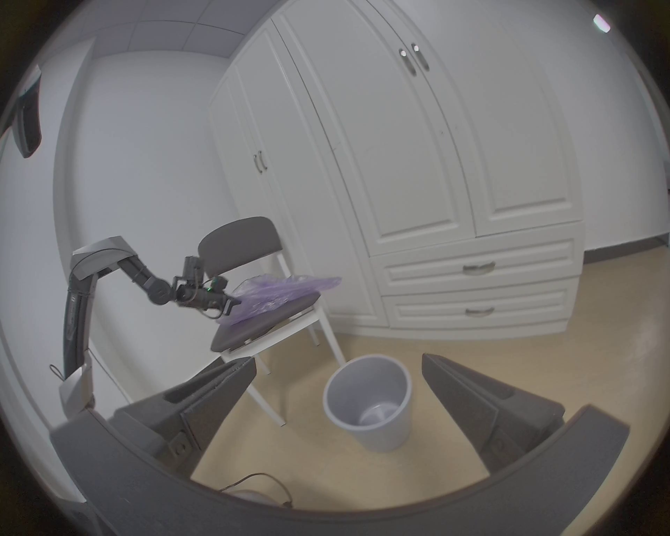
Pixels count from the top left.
Estimate depth: the point at (315, 380). A rough figure will do. 76 centimetres
how far away is the point at (344, 332) from the camera in this shot
A rough figure will do. 102 centimetres
I wonder if the point at (189, 197) is further away from the camera than the point at (490, 363). Yes
